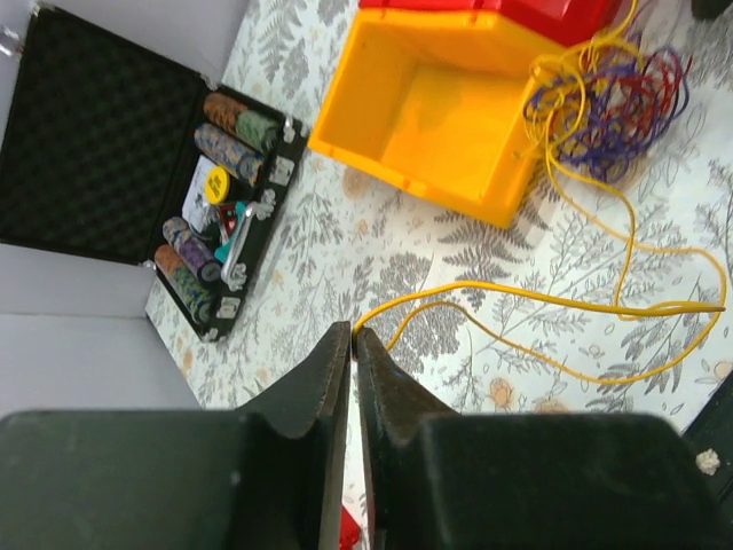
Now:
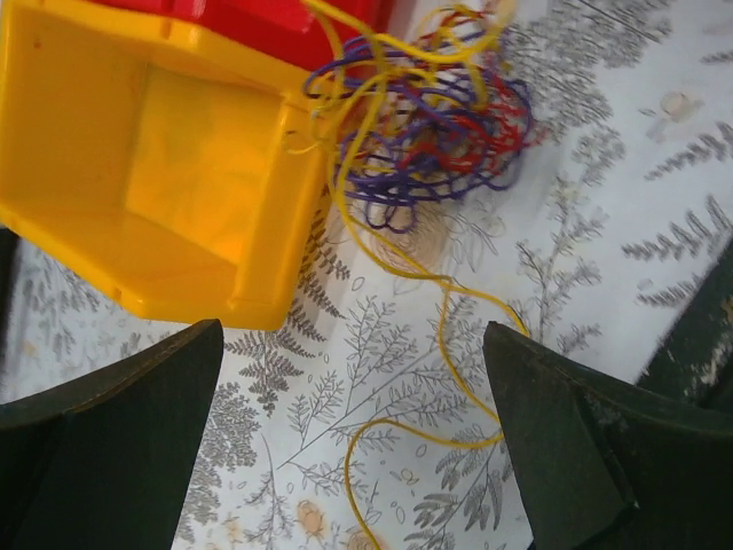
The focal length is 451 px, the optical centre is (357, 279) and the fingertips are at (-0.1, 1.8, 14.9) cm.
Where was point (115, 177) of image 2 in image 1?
[378, 141]
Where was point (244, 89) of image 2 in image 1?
[492, 77]
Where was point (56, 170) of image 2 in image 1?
[351, 128]
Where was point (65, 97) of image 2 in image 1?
[367, 81]
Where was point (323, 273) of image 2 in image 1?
[538, 198]
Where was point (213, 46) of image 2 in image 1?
[504, 26]
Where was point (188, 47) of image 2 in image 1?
[487, 28]
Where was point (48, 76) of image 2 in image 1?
[363, 66]
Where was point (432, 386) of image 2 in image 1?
[624, 277]
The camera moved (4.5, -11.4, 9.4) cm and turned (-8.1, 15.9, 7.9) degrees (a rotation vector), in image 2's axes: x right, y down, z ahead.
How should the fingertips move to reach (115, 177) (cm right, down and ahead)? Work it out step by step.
Match in image 1: (378, 141)
Lens distortion: small
Without the rotation = (378, 141) rotated by (8.1, -15.9, -7.9) degrees = (223, 69)
Shift in x = 223 - 115 = 108 px
Pixels from centre = 223 - 357 = -134 px
Depth = (focal length * move right - pixels from centre * move ahead) / shift = (451 * 4.5 - (-134) * 9.4) / 108 = (2029.5 - (-1259.6)) / 108 = 3289.1 / 108 = 30.5 cm
Right of the camera ≈ -16.6 cm
Down from the camera ≈ -7.0 cm
From the fingertips = (right, down, depth) - fingertips = (-16.6, -7.0, 30.5) - (-0.1, 1.8, 14.9) = (-16.5, -8.8, 15.6) cm
If I closed now, would that point be between the fingertips? no
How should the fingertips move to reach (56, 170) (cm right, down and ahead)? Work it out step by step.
Match in image 1: (351, 128)
Lens distortion: small
Without the rotation = (351, 128) rotated by (8.1, -15.9, -7.9) degrees = (189, 54)
Shift in x = 189 - 56 = 133 px
Pixels from centre = 189 - 357 = -168 px
Depth = (focal length * move right - pixels from centre * move ahead) / shift = (451 * 4.5 - (-168) * 9.4) / 133 = (2029.5 - (-1579.2)) / 133 = 3608.7 / 133 = 27.1 cm
Right of the camera ≈ -18.4 cm
Down from the camera ≈ -6.7 cm
From the fingertips = (right, down, depth) - fingertips = (-18.4, -6.7, 27.1) - (-0.1, 1.8, 14.9) = (-18.3, -8.5, 12.2) cm
If I closed now, would that point be between the fingertips? no
